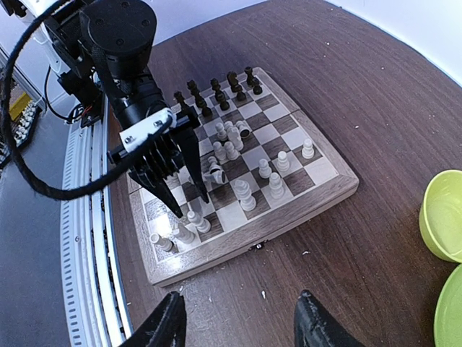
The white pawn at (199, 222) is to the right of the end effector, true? No.
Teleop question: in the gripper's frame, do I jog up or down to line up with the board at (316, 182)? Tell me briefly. Shift down.
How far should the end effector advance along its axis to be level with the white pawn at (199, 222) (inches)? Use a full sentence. The fingertips would draw even with the white pawn at (199, 222) after a forward move of 6.6 inches.
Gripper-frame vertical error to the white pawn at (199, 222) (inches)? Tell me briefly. It's 3.0 inches down.
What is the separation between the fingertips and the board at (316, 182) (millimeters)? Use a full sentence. Distance from the claw tips to the board at (316, 182) is estimated at 221 millimeters.
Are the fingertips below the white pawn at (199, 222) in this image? Yes.
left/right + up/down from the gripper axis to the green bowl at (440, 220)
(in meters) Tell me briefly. The gripper should go 0.258 meters right and 0.061 meters down.
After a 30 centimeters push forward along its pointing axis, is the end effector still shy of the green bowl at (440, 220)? No.
